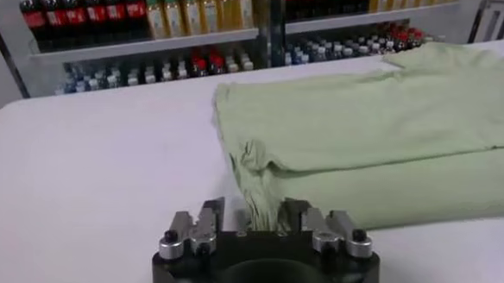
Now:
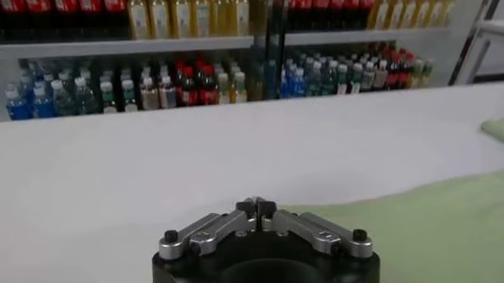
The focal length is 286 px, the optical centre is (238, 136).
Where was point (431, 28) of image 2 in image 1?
[439, 4]
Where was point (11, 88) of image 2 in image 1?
[59, 87]
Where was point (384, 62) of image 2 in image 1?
[391, 42]
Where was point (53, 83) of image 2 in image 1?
[91, 81]
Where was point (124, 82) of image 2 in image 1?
[148, 77]
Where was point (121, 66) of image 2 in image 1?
[145, 64]
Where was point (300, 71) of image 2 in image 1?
[306, 56]
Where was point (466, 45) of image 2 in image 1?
[477, 17]
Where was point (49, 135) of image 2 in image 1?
[81, 101]
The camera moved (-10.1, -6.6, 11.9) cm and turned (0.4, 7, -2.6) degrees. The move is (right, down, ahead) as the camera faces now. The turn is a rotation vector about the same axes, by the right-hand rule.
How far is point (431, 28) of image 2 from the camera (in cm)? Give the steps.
Match in image 1: (439, 4)
Lens distortion: small
With the camera's turn undone = (439, 4) rotated by (-0.4, -7, 2.6) degrees = (395, 24)
Parallax in x = 395 - 431 = -36 px
Pixels from centre = 395 - 238 = 157 px
Depth = (focal length * move right - pixels from centre * move ahead) / parallax = (286 * (-10.1) - 157 * 11.9) / (-36) = (-2888.6 - 1868.3) / (-36) = -4756.9 / (-36) = 132.1 cm
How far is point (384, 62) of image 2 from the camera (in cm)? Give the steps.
Match in image 1: (391, 42)
Lens distortion: small
With the camera's turn undone = (391, 42) rotated by (-0.4, -7, 2.6) degrees = (352, 55)
Parallax in x = 352 - 384 = -32 px
Pixels from centre = 352 - 238 = 114 px
Depth = (focal length * move right - pixels from centre * move ahead) / parallax = (286 * (-10.1) - 114 * 11.9) / (-32) = (-2888.6 - 1356.6) / (-32) = -4245.2 / (-32) = 132.7 cm
